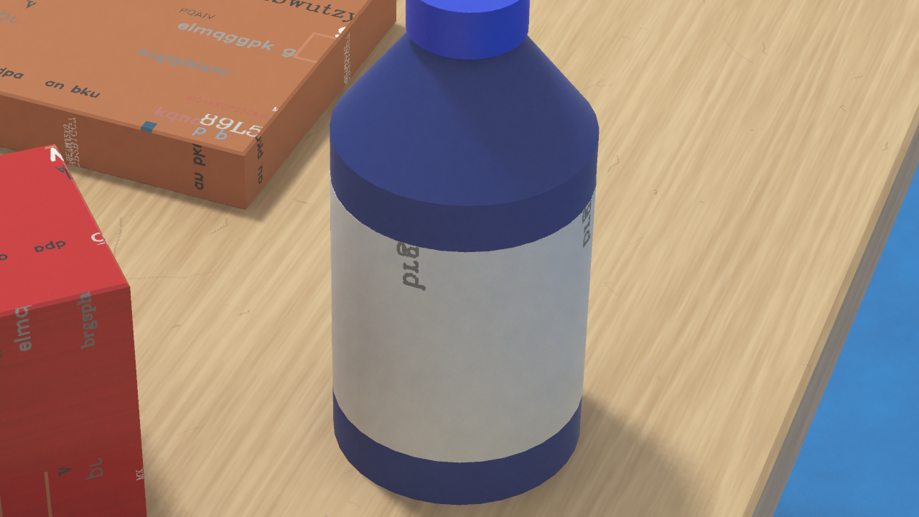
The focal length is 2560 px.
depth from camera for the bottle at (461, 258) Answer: Looking through the camera, the bottle at (461, 258) is about 62.3 centimetres away.
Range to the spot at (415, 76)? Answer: The spot at (415, 76) sits 61.7 centimetres from the camera.
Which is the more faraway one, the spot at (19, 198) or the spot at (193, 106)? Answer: Depth comparison of the spot at (19, 198) and the spot at (193, 106): the farther is the spot at (193, 106).
